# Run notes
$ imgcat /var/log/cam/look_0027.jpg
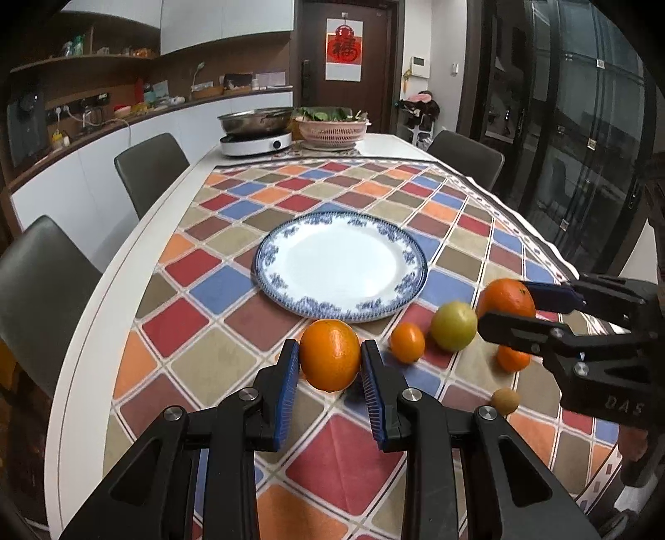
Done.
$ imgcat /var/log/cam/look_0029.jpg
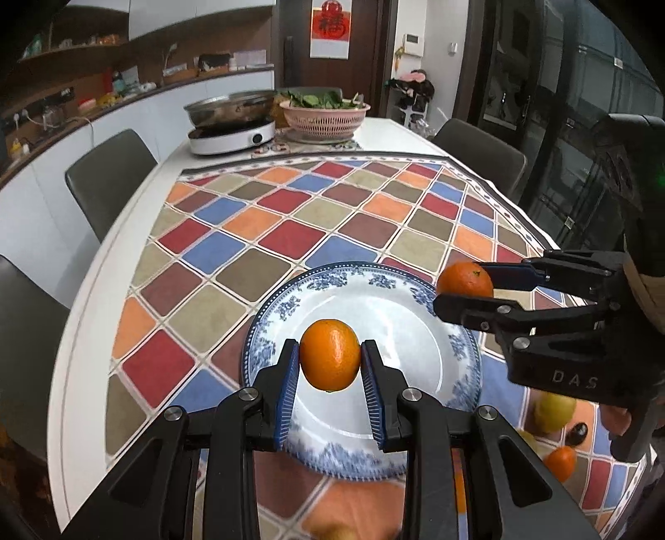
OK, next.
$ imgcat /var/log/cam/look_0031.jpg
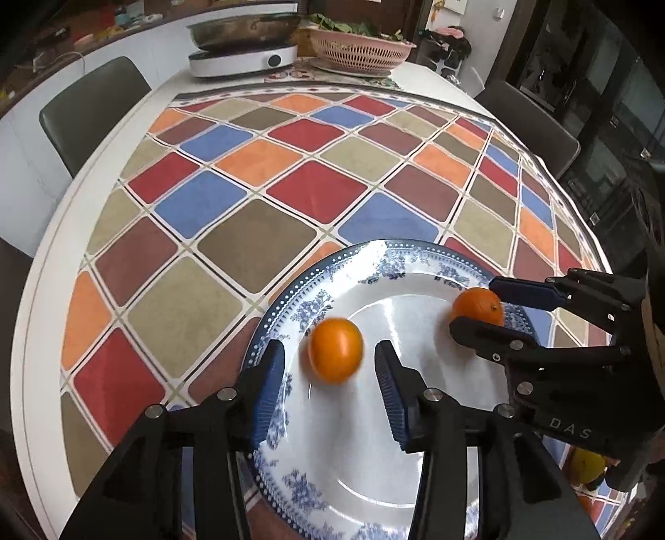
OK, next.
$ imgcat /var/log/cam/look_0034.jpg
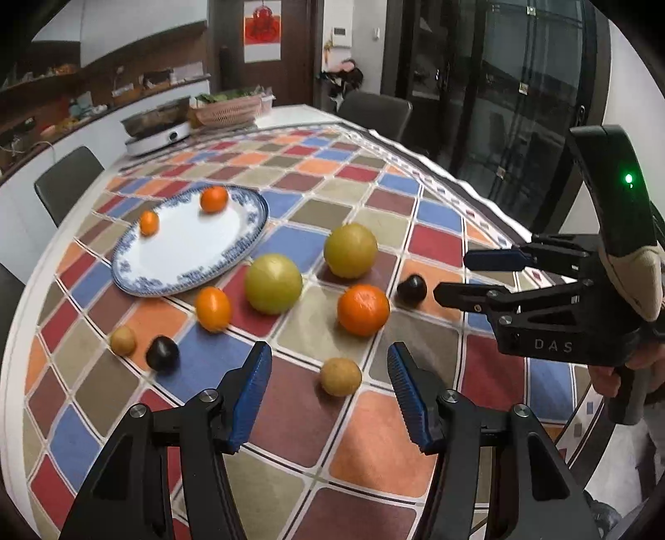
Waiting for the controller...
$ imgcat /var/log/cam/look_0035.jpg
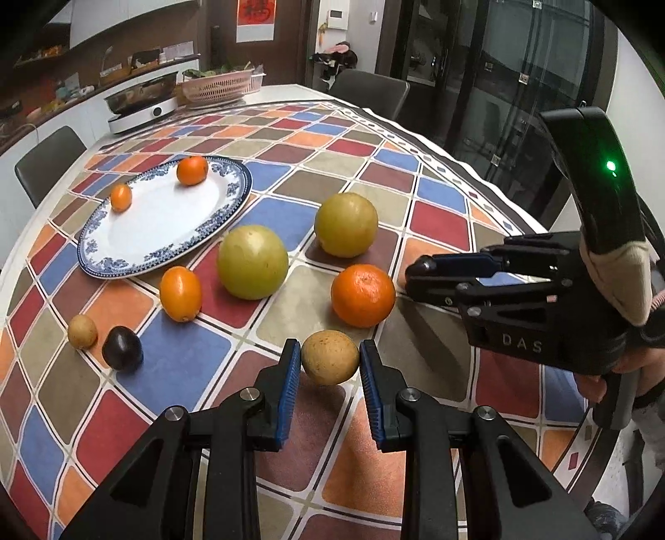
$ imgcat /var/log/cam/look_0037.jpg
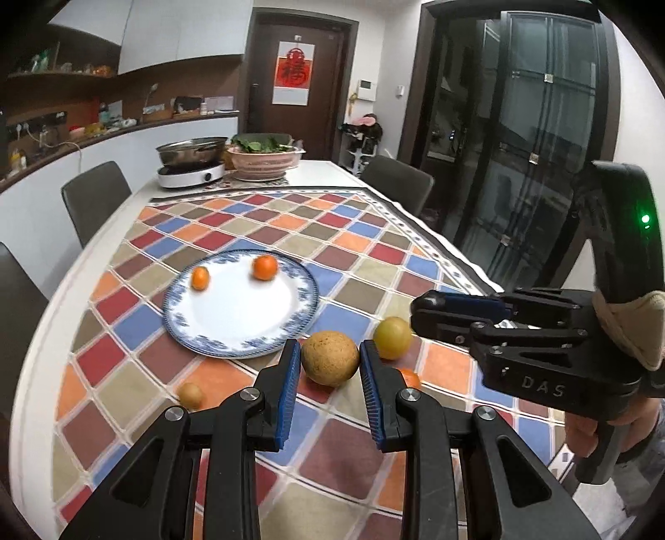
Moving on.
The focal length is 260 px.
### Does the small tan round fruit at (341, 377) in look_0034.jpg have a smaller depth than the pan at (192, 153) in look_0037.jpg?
yep

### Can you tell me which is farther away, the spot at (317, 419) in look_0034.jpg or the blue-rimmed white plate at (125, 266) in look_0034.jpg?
blue-rimmed white plate at (125, 266) in look_0034.jpg

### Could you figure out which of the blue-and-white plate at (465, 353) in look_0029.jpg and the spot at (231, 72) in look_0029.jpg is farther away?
spot at (231, 72) in look_0029.jpg

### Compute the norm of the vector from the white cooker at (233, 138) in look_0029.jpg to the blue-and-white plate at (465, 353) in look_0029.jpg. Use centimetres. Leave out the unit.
62.6

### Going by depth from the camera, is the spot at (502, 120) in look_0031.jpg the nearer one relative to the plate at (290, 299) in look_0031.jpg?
nope

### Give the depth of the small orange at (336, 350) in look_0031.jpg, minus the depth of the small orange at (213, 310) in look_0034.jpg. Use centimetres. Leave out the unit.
-5.9

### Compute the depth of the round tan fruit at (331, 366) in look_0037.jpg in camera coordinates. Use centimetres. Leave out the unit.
10.5

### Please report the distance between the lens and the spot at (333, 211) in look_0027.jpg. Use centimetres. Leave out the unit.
40.3

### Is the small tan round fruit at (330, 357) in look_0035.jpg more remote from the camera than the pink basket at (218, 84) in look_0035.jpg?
nope

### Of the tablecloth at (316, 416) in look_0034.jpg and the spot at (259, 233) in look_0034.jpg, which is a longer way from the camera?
spot at (259, 233) in look_0034.jpg

